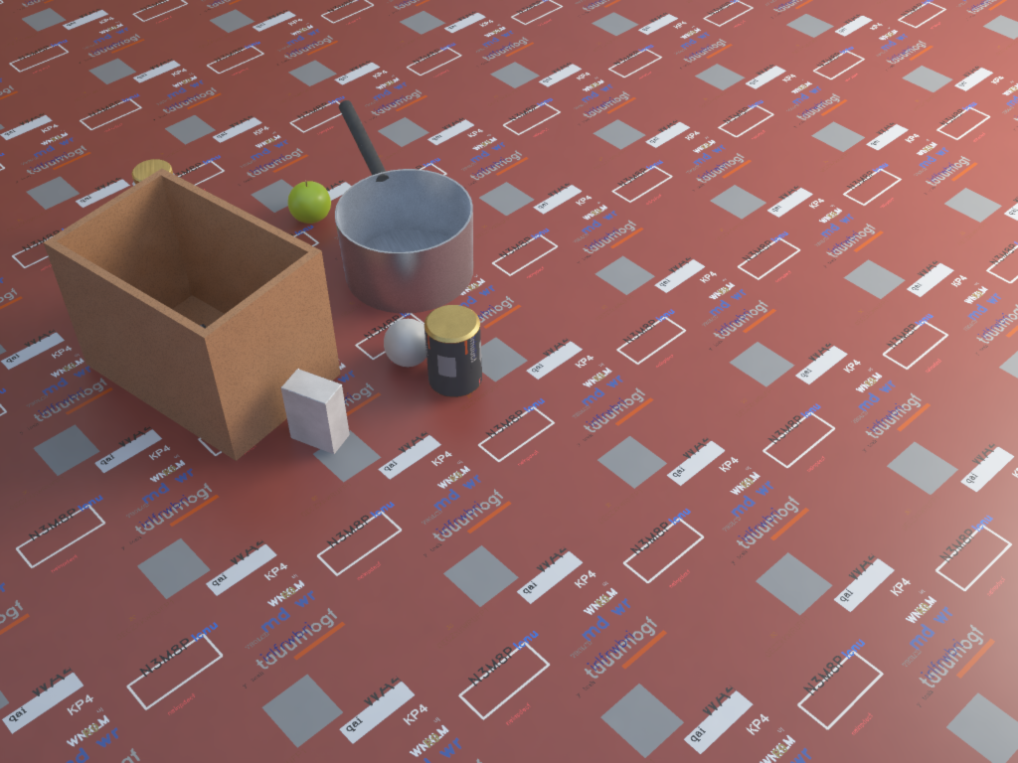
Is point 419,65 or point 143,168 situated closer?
point 143,168

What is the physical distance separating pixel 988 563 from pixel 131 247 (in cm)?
118.4

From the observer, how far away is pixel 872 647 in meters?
1.417

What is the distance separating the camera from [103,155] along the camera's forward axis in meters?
2.116

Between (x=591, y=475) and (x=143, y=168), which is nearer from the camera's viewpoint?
(x=591, y=475)

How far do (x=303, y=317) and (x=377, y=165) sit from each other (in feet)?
1.218

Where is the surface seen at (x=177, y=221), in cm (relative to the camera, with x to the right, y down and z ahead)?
(-46.4, -22.5, 174.9)

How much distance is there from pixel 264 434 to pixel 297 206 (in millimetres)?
443

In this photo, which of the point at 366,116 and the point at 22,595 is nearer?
the point at 22,595

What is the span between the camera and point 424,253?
175.0cm

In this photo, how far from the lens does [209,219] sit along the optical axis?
169.0cm

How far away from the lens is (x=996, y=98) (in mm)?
2200

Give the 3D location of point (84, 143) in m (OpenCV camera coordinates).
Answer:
(-0.726, -0.408, 2.142)

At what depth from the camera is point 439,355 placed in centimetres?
164.6

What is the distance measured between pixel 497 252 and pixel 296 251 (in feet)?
1.348

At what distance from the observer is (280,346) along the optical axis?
159.9 cm

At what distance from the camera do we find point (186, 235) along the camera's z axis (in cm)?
175.8
